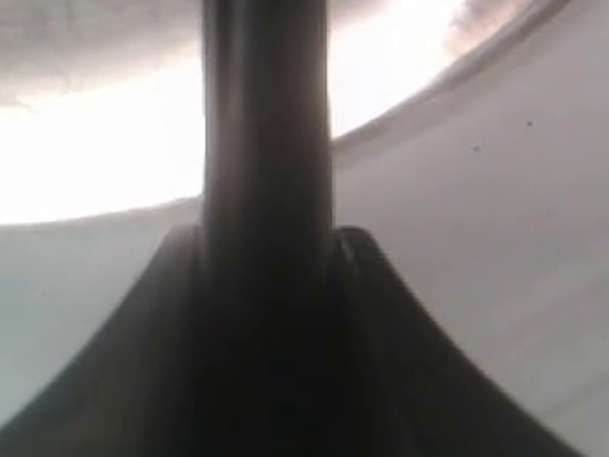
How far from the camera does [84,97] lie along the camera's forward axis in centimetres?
15.2

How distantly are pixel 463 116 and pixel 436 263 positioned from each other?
1.17 inches

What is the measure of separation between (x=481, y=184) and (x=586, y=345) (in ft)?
0.13

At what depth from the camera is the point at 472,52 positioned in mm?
161

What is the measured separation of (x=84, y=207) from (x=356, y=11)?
61 mm

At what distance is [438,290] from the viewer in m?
0.18

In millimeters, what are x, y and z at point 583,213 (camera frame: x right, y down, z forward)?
(54, -3, 175)

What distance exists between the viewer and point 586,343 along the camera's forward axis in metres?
0.18

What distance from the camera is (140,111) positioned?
0.506 feet

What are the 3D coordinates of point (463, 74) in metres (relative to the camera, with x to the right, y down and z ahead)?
(0.030, -0.029, 0.162)

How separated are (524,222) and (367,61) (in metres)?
0.04

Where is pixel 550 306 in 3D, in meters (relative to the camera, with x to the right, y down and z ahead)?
(0.049, 0.015, 0.181)

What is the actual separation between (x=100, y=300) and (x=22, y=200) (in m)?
0.03

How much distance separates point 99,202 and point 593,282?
0.10m

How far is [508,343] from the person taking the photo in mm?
183

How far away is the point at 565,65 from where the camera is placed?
16.4cm

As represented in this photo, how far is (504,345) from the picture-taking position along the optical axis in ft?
0.60

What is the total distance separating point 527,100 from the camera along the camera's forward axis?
16.6cm
